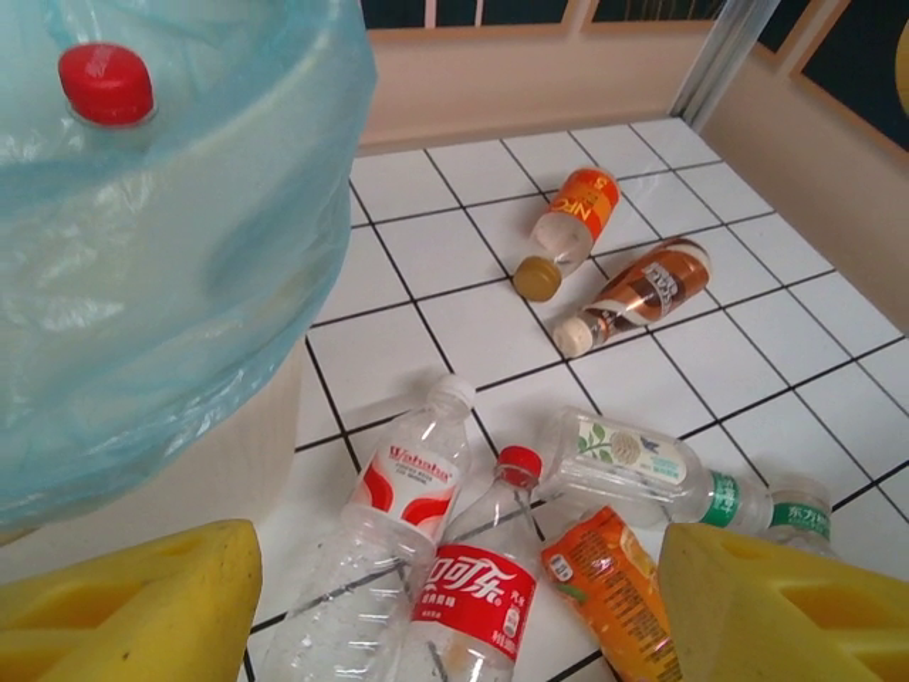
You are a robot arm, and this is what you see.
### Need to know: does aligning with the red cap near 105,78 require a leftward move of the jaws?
Yep.

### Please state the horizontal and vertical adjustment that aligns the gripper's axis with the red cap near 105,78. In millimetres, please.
Shift 131 mm left and 69 mm up.

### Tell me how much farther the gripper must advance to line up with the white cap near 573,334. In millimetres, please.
Approximately 355 mm.

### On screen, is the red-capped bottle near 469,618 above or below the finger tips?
In the 2D image, the red-capped bottle near 469,618 is below the finger tips.

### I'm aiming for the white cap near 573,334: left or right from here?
I'd say right.

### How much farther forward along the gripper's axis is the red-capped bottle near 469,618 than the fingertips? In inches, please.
I'd say 5.1 in.

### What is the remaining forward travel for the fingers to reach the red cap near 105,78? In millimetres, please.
Close to 159 mm.

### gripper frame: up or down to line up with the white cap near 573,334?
Shift down.

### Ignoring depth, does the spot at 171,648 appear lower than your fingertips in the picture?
Yep.

